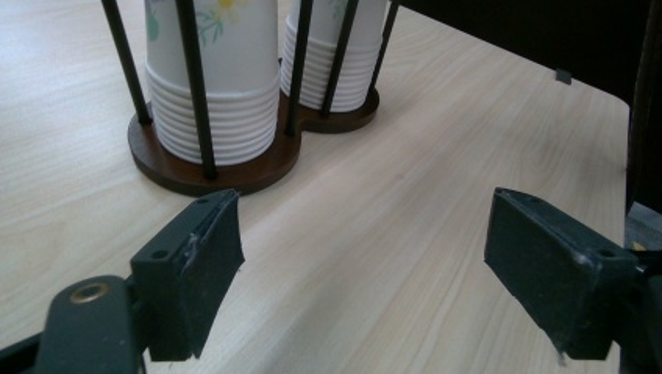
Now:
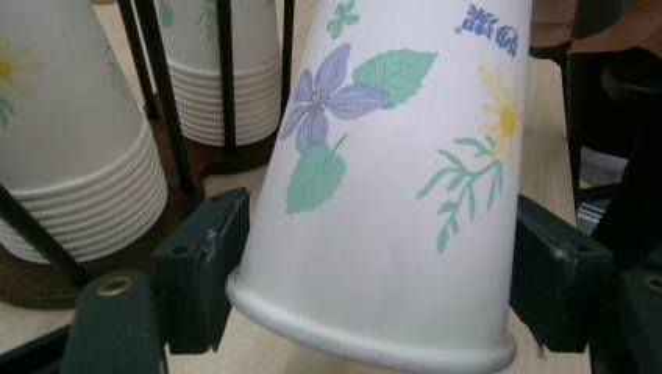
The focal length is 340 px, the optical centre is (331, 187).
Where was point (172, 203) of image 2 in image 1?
[277, 140]
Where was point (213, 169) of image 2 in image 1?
[308, 125]
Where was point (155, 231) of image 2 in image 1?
[264, 157]
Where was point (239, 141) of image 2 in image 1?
[333, 107]
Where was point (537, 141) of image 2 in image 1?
[595, 164]
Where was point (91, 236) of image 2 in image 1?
[227, 143]
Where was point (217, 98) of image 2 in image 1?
[327, 67]
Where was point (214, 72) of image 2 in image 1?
[332, 44]
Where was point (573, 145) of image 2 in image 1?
[631, 176]
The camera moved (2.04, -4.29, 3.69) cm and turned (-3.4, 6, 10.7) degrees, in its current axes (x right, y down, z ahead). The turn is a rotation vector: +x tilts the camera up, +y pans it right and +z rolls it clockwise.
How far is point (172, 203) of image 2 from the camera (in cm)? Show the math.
Same point in image 1: (277, 140)
Lens distortion: small
Corrected for the turn = (277, 140) rotated by (3.4, -6, -10.7) degrees = (229, 133)
Disparity in y = 133 - 203 = -70 px
Pixels from centre = 133 - 187 = -54 px
Depth = (focal length * move down - pixels from centre * move ahead) / disparity = (340 * (-4.29) - (-54) * 3.69) / (-70) = (-1458.6 - (-199.26)) / (-70) = -1259.34 / (-70) = 18.0 cm
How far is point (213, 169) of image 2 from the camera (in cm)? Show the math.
Same point in image 1: (308, 125)
Lens distortion: small
Corrected for the turn = (308, 125) rotated by (3.4, -6, -10.7) degrees = (258, 112)
Disparity in y = 112 - 169 = -57 px
Pixels from centre = 112 - 187 = -75 px
Depth = (focal length * move down - pixels from centre * move ahead) / disparity = (340 * (-4.29) - (-75) * 3.69) / (-57) = (-1458.6 - (-276.75)) / (-57) = -1181.85 / (-57) = 20.7 cm
